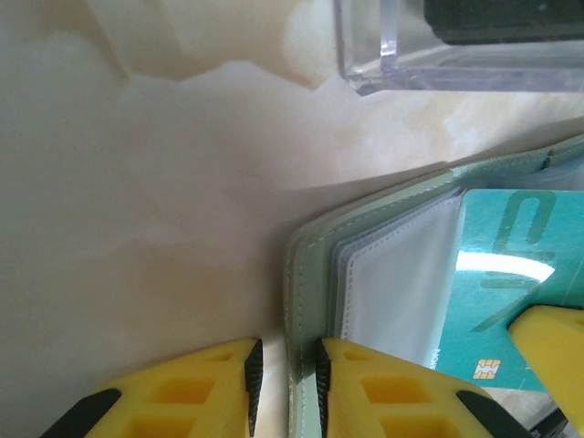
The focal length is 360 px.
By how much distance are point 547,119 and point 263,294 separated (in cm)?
11.6

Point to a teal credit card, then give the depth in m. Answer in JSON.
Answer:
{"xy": [505, 265], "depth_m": 0.113}

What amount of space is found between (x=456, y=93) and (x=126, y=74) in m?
0.080

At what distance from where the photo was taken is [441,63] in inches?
3.34

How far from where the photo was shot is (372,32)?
2.83 inches

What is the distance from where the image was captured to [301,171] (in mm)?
77

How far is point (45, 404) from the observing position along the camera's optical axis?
0.067 metres

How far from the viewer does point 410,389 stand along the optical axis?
0.069 metres

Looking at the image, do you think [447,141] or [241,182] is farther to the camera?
[447,141]

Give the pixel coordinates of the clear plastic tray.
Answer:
(382, 54)

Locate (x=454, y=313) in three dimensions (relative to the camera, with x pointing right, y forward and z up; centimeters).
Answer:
(5.8, 12.2, -3.1)

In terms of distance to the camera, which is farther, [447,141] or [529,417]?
[529,417]

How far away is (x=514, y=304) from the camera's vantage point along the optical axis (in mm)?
121

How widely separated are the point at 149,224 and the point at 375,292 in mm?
60

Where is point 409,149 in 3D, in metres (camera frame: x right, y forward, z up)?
(0.032, 0.092, 0.019)

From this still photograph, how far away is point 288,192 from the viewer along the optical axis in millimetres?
77

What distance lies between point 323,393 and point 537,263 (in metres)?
0.082

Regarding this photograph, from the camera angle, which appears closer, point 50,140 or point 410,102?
point 50,140

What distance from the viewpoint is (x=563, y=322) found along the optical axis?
0.113 m
